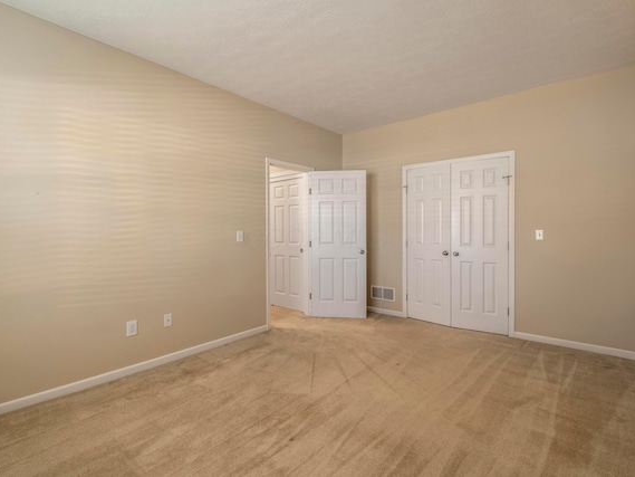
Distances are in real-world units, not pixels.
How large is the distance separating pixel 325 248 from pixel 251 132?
5.91 feet

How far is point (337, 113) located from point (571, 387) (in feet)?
11.7

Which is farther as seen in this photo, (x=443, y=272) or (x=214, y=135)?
(x=443, y=272)

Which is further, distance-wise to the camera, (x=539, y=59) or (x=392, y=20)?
(x=539, y=59)

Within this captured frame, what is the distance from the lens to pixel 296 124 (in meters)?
4.26

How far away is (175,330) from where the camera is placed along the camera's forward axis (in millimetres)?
3030

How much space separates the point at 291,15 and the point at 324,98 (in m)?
1.44

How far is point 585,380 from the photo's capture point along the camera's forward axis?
8.41ft

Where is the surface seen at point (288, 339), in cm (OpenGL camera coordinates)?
(-32, -111, -360)

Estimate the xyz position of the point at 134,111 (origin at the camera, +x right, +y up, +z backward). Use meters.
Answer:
(-1.54, 1.07, -2.72)

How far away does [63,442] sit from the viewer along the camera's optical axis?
6.05 feet

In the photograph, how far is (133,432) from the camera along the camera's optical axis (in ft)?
6.35

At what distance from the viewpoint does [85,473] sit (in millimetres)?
1613

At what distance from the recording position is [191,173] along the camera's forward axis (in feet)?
10.3

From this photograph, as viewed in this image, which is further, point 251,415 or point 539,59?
point 539,59

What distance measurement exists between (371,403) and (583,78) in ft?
11.7

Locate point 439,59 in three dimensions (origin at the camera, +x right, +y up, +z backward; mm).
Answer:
(1039, 1527, -2783)

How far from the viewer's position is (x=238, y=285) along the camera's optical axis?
357cm

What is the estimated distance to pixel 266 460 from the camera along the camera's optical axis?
66.9 inches

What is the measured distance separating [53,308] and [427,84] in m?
3.76

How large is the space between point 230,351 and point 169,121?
2258mm

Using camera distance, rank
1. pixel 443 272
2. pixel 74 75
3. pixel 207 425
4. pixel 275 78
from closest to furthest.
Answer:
pixel 207 425 < pixel 74 75 < pixel 275 78 < pixel 443 272

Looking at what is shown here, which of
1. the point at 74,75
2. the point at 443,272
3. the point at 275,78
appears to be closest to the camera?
the point at 74,75
